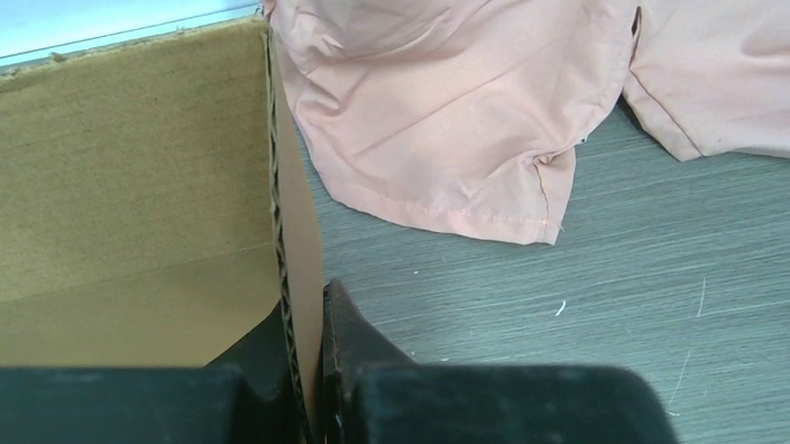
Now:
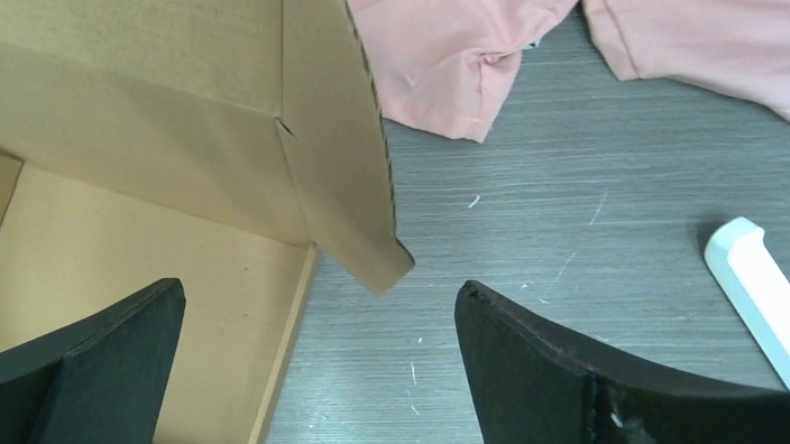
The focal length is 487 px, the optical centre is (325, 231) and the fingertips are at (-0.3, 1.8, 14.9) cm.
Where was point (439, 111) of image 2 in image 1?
[504, 218]
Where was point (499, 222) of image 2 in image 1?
[595, 327]
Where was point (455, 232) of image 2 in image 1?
[547, 345]
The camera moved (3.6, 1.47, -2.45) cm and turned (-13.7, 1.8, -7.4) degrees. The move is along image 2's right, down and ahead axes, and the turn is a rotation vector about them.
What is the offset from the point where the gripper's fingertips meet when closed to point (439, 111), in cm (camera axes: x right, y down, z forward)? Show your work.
Same point in image 1: (504, 218)
Lens distortion: small
Corrected for the turn = (504, 218) rotated by (13.7, -1.8, 7.4) degrees = (500, 123)
Shift in x = 500 − 439 = 61 px
Pixels from centre = 500 − 325 = 175 px
Depth = (focal length × move right − pixels from centre × move ahead) ÷ shift = (487 × 3.6 − 175 × (-2.45)) ÷ 61 = (1753.2 − (-428.75)) ÷ 61 = 2181.95 ÷ 61 = 35.8 cm
Right of the camera = (x − centre x) × depth ÷ focal length = (439 − 325) × 35.8 ÷ 487 = 8.4 cm
Down from the camera = (y − centre y) × depth ÷ focal length = (111 − 231) × 35.8 ÷ 487 = -8.8 cm
Offset = (right, down, depth) − fingertips = (8.4, -8.8, 35.8) − (-0.3, 1.8, 14.9) = (8.7, -10.6, 20.9) cm
Is that point where the fingertips would close? no
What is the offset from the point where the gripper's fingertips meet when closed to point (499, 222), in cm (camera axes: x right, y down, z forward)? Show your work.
Same point in image 1: (595, 327)
Lens distortion: small
Corrected for the turn = (595, 327) rotated by (13.7, -1.8, 7.4) degrees = (562, 241)
Shift in x = 562 − 499 = 63 px
Pixels from centre = 562 − 325 = 237 px
Depth = (focal length × move right − pixels from centre × move ahead) ÷ shift = (487 × 3.6 − 237 × (-2.45)) ÷ 63 = (1753.2 − (-580.65)) ÷ 63 = 2333.85 ÷ 63 = 37.0 cm
Right of the camera = (x − centre x) × depth ÷ focal length = (499 − 325) × 37.0 ÷ 487 = 13.2 cm
Down from the camera = (y − centre y) × depth ÷ focal length = (222 − 231) × 37.0 ÷ 487 = -0.7 cm
Offset = (right, down, depth) − fingertips = (13.2, -0.7, 37.0) − (-0.3, 1.8, 14.9) = (13.5, -2.5, 22.1) cm
Is that point where the fingertips would close? no
